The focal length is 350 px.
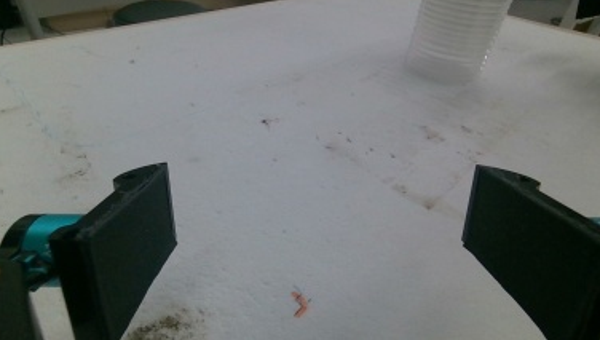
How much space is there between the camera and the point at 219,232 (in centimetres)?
15.8

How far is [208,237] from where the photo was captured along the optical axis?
155mm

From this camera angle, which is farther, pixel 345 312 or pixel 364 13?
pixel 364 13

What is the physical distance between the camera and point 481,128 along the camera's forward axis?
0.883ft

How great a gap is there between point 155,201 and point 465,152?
215mm

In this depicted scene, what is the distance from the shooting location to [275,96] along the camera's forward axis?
27.8cm

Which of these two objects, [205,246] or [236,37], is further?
[236,37]

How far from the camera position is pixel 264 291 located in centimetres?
13.6

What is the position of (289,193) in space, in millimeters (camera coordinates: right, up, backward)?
(-6, -13, -186)

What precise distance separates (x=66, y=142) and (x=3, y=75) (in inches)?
4.96

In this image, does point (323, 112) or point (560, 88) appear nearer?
point (323, 112)

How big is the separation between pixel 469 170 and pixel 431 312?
0.382ft

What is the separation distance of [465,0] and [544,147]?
13.0cm

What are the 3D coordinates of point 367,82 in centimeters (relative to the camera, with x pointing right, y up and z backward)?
(6.1, 8.0, -32.0)

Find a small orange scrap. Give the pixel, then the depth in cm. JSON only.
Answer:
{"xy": [300, 302], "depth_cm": 13.4}

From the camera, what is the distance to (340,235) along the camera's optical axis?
0.542ft

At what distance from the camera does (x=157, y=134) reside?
0.717ft

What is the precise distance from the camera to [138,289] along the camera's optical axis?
0.074 meters
